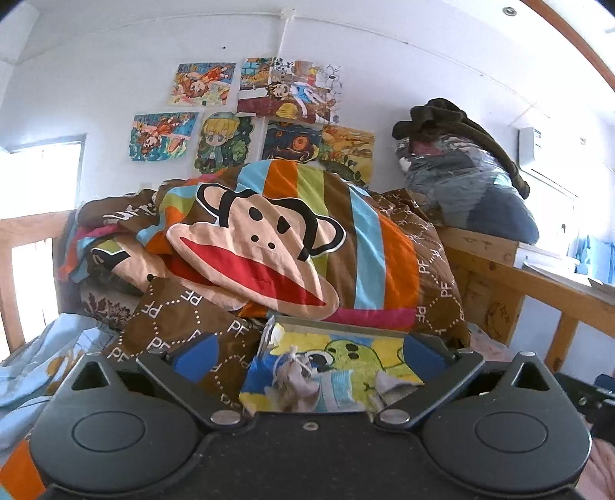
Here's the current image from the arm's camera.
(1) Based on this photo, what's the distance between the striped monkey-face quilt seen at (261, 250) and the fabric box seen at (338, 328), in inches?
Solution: 8.3 inches
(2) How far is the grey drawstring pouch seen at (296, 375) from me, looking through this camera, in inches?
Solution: 12.5 inches
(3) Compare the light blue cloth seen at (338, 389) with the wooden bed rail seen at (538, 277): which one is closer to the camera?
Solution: The light blue cloth
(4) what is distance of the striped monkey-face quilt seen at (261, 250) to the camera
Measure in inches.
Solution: 21.1 inches
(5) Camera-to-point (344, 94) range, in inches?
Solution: 47.8 inches
